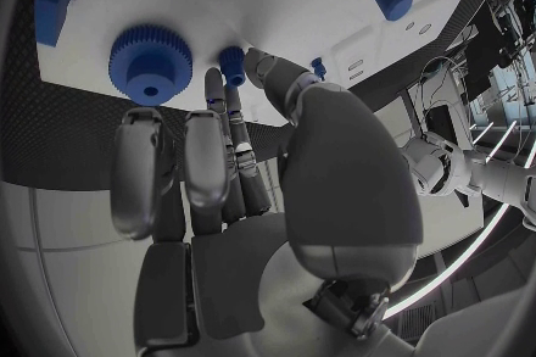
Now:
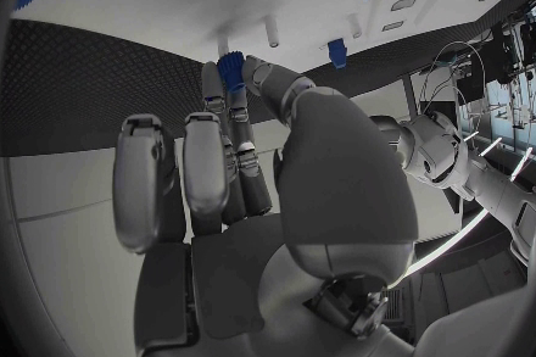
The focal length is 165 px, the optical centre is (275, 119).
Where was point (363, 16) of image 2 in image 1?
[334, 76]
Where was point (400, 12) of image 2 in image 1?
[358, 67]
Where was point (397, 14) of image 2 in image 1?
[357, 68]
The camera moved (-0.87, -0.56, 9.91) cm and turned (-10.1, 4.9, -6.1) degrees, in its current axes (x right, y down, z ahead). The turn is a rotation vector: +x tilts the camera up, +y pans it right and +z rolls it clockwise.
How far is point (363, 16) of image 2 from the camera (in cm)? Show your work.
Match in image 1: (334, 76)
Lens distortion: too large to triangulate
Depth ≈ 13.4 cm
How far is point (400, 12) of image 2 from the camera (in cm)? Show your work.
Match in image 1: (358, 67)
Lens distortion: too large to triangulate
Depth ≈ 12.0 cm
